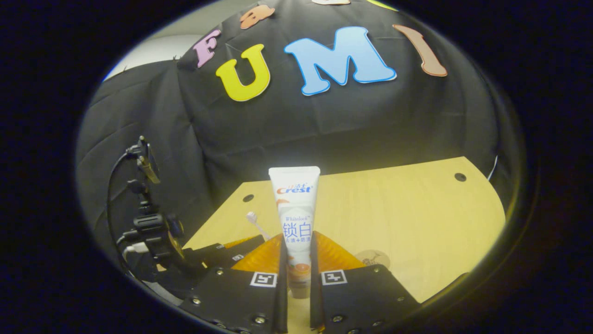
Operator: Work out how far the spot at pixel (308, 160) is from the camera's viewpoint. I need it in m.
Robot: 0.611 m
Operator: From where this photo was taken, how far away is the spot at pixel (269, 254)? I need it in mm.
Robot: 97 mm
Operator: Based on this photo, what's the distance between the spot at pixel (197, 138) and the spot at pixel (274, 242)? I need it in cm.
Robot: 83.6 cm
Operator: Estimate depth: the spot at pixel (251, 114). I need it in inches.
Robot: 22.8 in
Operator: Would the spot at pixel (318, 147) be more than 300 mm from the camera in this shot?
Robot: yes
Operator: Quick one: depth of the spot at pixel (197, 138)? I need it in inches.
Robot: 27.0 in
